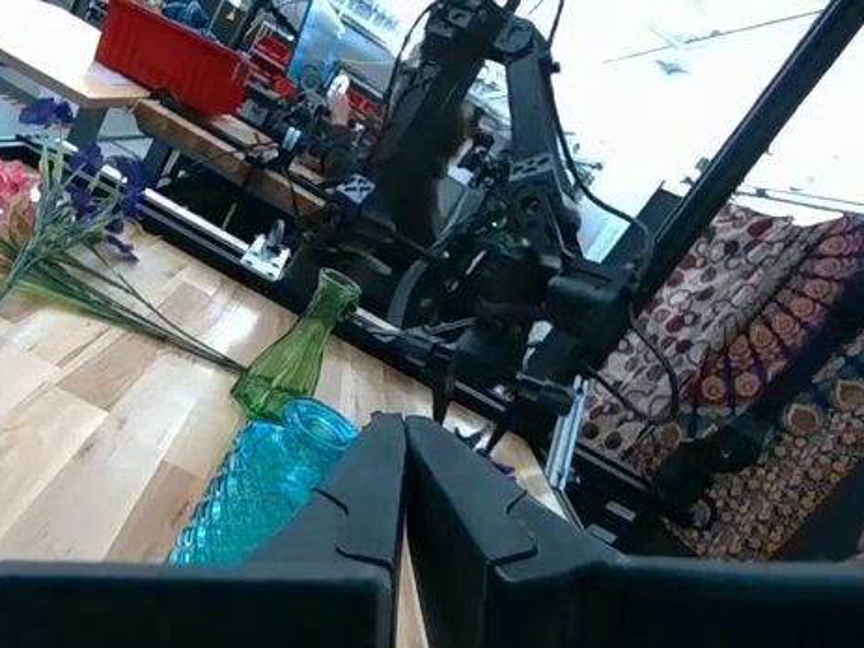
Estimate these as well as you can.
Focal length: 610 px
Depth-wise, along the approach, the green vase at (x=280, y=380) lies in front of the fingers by 34.6 cm.
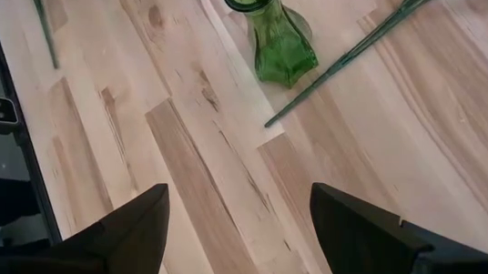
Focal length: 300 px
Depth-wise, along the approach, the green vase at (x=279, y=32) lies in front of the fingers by 15.0 cm.
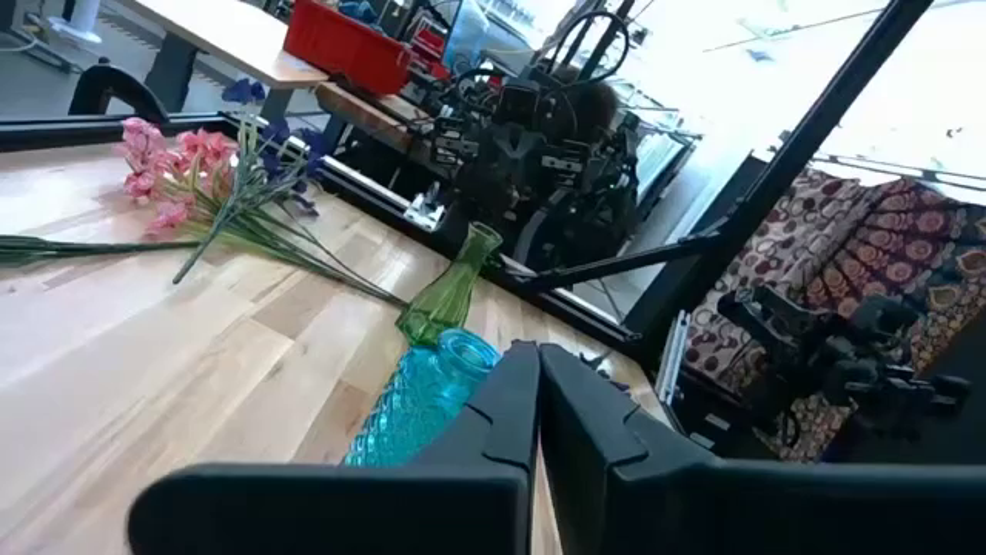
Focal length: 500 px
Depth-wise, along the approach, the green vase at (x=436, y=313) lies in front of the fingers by 34.6 cm.
